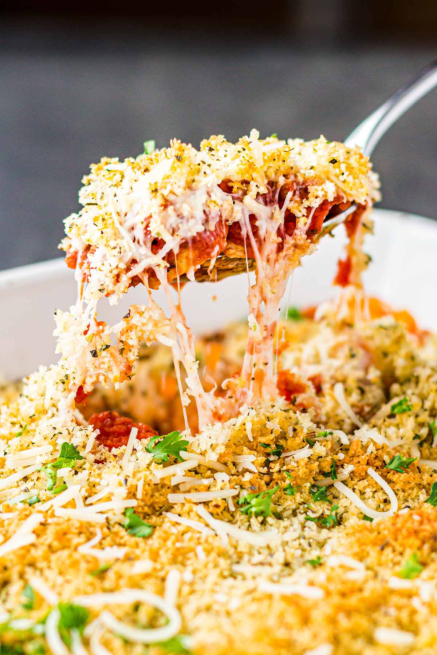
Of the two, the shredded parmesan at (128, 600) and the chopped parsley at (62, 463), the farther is the chopped parsley.
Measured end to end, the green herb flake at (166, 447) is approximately 0.5 inches.
